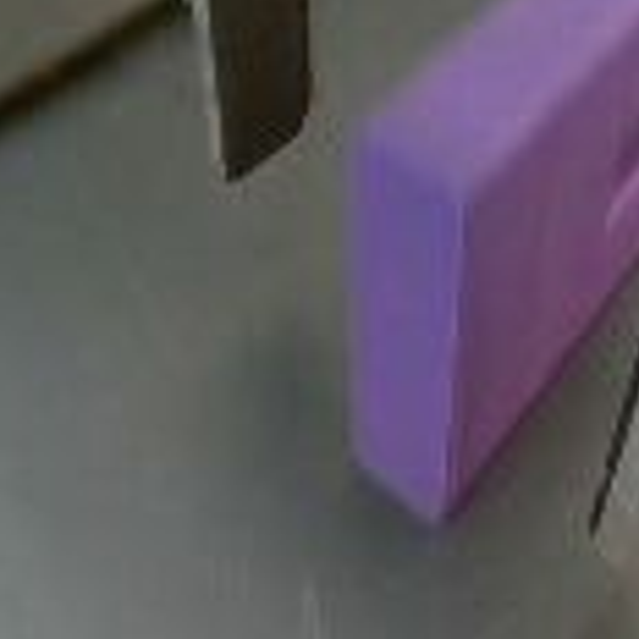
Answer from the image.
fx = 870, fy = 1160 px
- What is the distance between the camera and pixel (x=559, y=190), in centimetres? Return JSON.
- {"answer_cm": 13.7}
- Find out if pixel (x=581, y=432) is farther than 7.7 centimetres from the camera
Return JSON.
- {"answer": true}
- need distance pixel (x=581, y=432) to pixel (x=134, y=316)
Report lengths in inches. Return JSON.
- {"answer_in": 3.6}
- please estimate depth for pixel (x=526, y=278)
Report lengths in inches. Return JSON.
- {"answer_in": 5.5}
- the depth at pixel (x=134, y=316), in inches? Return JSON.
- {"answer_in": 7.2}
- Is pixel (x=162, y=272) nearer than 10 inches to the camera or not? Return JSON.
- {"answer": true}
